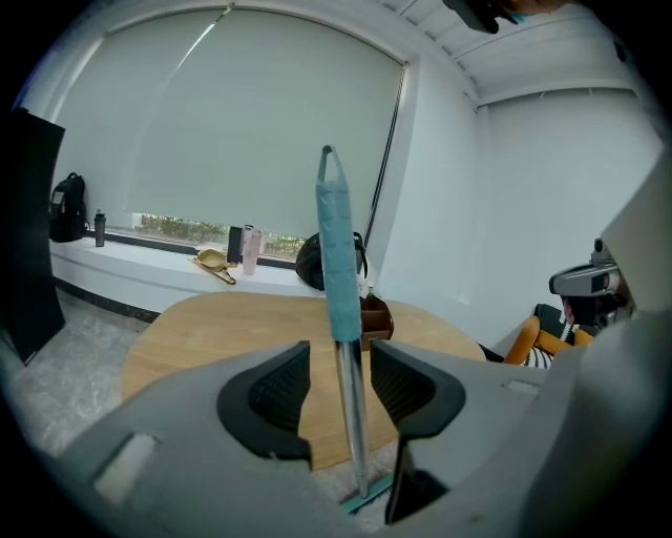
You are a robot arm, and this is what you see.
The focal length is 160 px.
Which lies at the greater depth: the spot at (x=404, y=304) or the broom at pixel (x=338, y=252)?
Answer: The spot at (x=404, y=304)
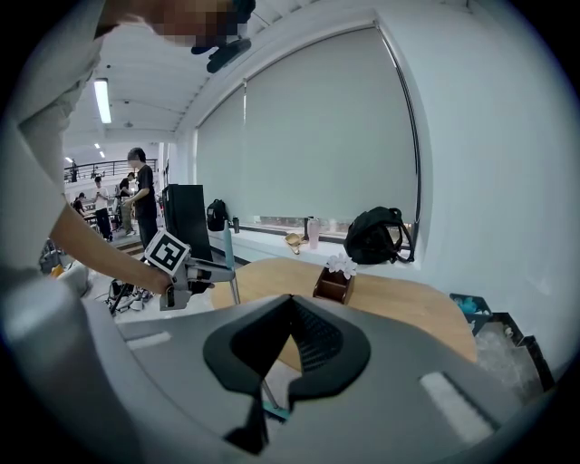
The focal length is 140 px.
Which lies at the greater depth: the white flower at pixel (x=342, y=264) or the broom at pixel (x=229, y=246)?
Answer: The white flower
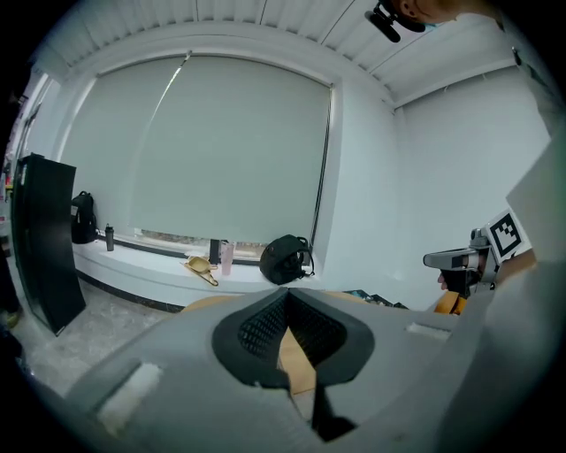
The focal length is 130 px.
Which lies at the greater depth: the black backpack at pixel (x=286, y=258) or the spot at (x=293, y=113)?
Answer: The spot at (x=293, y=113)
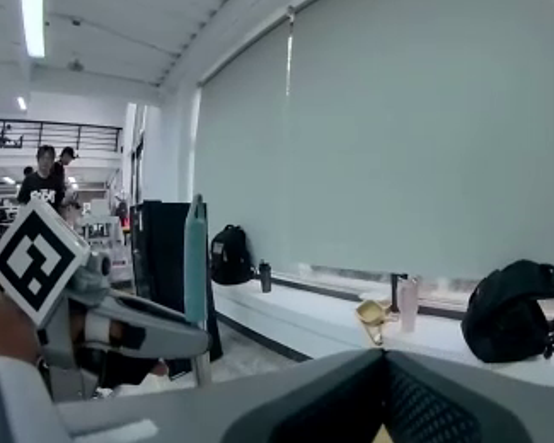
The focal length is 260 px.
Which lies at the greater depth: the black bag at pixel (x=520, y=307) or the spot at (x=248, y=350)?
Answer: The spot at (x=248, y=350)
